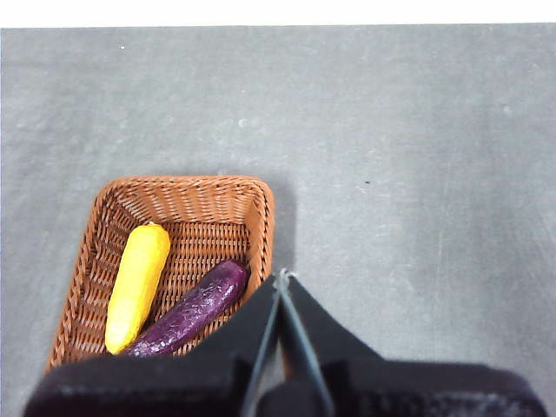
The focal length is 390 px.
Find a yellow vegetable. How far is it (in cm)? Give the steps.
Position in the image: (148, 247)
Edges: (115, 282), (153, 295)
Span in pixels = √((153 - 115)² + (295 - 282)²) = 40 px
Actual span ≈ 3.8 cm
Depth = focal length · actual span / span in pixels = 390 · 3.8 / 40 = 37.0 cm
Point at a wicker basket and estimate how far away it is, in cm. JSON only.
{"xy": [217, 219], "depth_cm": 45.2}
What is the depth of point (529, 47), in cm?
56.9
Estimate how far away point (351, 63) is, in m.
0.572
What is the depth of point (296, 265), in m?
0.442
